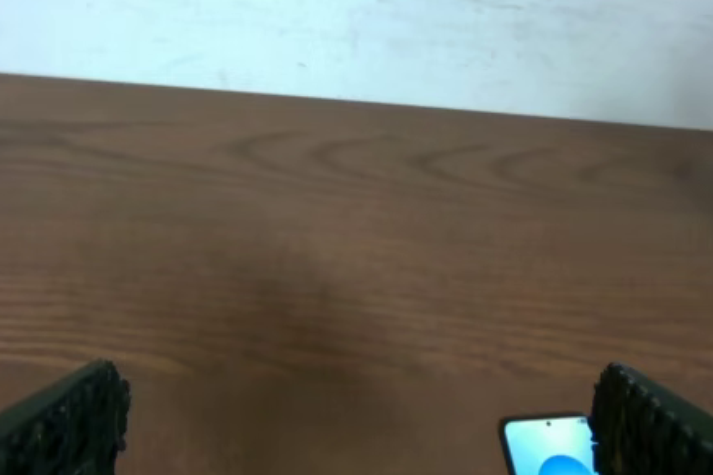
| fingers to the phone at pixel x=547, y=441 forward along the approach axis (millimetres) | 202 |
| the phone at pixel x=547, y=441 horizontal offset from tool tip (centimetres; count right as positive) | 13.5 |
